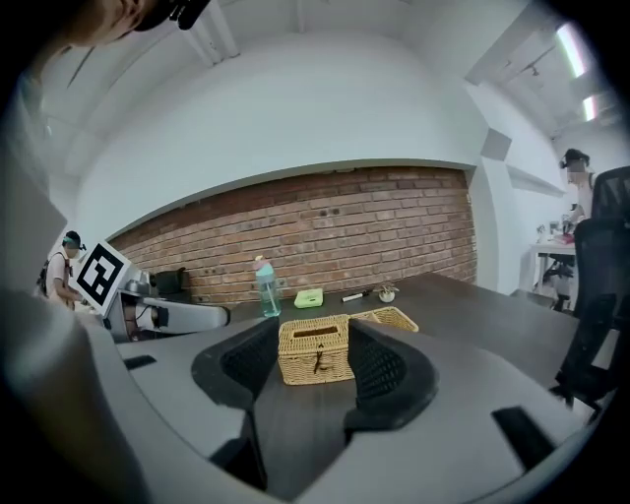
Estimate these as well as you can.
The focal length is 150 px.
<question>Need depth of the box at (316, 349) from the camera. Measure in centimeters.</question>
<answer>25.3 cm</answer>
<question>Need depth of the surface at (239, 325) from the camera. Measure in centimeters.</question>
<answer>7.4 cm</answer>
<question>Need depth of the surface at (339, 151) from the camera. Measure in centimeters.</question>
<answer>66.1 cm</answer>
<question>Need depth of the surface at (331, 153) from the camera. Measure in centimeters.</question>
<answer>66.2 cm</answer>
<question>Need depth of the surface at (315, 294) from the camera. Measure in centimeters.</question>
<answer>72.9 cm</answer>
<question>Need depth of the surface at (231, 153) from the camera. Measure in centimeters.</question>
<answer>67.2 cm</answer>
